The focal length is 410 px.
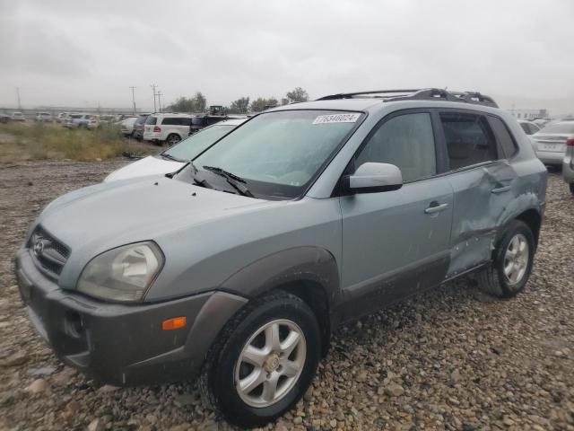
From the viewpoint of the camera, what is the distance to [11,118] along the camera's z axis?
47.2 metres

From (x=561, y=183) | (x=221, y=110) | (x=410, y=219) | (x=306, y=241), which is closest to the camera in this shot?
(x=306, y=241)

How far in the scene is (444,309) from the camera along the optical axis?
11.3ft

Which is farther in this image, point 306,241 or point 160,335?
point 306,241

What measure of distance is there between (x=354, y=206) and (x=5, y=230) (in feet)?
16.5

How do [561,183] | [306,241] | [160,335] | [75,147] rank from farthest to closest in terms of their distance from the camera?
[75,147] > [561,183] > [306,241] > [160,335]

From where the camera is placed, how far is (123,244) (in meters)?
1.71

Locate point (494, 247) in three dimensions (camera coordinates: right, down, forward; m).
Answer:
(1.69, 0.26, 3.30)

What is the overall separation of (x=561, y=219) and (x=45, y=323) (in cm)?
718

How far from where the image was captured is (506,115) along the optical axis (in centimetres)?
352

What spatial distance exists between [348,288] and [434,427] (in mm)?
834

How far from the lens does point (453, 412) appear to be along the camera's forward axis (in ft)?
7.34

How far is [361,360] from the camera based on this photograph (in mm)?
2680

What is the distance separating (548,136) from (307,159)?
10919 millimetres

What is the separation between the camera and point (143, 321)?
5.27 ft

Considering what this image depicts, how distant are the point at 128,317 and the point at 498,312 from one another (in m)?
3.00

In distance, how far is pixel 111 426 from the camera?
2057mm

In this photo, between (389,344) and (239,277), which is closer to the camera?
(239,277)

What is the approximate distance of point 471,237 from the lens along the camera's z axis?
9.86ft

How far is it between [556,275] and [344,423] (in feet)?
10.6

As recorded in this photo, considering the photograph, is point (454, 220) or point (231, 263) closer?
point (231, 263)

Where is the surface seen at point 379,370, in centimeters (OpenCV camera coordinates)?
(59, 98, 258)

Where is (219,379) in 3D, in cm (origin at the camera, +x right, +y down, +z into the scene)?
(-30, 73, 181)
